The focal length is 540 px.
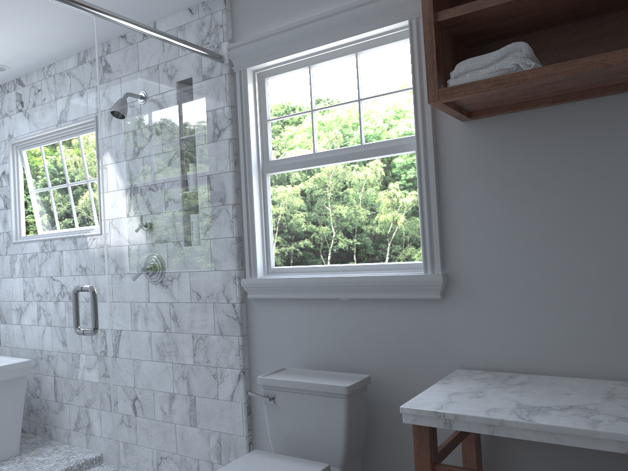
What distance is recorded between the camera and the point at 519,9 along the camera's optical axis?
5.66 feet

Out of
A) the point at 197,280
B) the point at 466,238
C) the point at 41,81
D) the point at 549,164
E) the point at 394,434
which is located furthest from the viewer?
the point at 41,81

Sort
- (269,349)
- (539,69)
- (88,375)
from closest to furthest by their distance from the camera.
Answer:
1. (539,69)
2. (269,349)
3. (88,375)

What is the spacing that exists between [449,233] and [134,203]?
4118 millimetres

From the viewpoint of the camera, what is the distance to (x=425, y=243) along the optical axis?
84.7 inches

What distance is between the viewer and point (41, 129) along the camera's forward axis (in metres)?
5.84

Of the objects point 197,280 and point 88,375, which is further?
point 197,280

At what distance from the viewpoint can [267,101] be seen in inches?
106

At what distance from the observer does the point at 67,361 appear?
4.82m

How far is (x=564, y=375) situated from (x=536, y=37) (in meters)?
1.19

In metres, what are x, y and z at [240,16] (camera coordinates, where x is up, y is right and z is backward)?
(1.09, -0.36, -2.69)

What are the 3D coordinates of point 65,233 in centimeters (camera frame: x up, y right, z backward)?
(2, -244, -535)

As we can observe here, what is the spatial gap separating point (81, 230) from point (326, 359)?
382cm

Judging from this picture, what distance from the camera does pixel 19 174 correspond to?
5.74 metres

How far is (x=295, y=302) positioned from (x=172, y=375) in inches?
108

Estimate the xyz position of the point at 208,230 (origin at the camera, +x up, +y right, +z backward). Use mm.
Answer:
(54, -1093, -5621)

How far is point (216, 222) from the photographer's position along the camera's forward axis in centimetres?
572

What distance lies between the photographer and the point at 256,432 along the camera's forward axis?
2.66m

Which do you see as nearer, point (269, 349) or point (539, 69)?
point (539, 69)

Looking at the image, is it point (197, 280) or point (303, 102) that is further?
point (303, 102)

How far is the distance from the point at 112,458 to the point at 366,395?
3.25 m

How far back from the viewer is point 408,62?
1531 cm

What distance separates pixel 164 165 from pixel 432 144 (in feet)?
13.8
